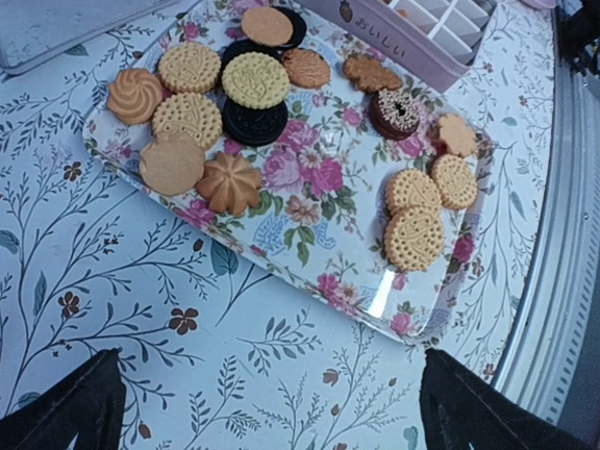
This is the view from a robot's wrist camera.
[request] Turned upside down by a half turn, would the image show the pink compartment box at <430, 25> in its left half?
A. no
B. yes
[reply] B. yes
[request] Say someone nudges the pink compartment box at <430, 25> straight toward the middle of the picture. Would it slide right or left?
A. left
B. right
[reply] A. left
